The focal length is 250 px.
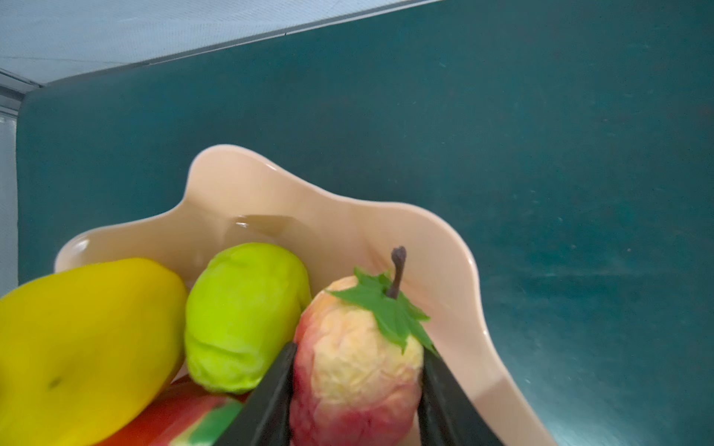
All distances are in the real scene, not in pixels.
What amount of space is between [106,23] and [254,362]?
294 millimetres

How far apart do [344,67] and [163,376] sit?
0.19m

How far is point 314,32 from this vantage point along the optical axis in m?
0.18

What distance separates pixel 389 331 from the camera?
0.07 m

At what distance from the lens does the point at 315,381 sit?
0.233ft

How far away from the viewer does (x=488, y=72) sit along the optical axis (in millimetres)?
158

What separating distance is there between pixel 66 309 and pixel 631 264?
253mm

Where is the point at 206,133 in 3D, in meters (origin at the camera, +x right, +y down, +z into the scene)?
(-0.116, -0.062, 0.197)

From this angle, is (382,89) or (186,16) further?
(186,16)

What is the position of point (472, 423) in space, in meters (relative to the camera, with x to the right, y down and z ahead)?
(0.028, 0.046, 0.059)

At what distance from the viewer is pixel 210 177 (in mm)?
116

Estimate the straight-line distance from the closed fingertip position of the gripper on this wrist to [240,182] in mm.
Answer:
87

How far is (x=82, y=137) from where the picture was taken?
223 millimetres

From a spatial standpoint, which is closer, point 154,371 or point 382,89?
point 154,371

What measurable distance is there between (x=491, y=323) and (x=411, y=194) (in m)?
0.09

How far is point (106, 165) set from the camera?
216mm

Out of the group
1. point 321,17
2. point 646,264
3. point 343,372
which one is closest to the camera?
point 343,372

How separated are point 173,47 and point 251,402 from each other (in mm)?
278

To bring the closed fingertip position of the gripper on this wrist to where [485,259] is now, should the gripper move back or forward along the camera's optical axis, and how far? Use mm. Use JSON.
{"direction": "forward", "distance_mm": 58}

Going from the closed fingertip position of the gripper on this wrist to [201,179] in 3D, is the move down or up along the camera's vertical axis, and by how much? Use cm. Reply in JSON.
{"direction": "up", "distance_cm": 6.7}

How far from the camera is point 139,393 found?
0.303 feet

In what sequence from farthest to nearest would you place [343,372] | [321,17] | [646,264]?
1. [321,17]
2. [646,264]
3. [343,372]

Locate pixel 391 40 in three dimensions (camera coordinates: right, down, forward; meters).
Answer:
(0.026, -0.114, 0.172)

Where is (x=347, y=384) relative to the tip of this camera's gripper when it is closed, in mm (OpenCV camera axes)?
(-1, -8, -25)

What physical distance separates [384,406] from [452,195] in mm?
120

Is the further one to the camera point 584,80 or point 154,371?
point 584,80

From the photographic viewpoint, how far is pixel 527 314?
14.6cm
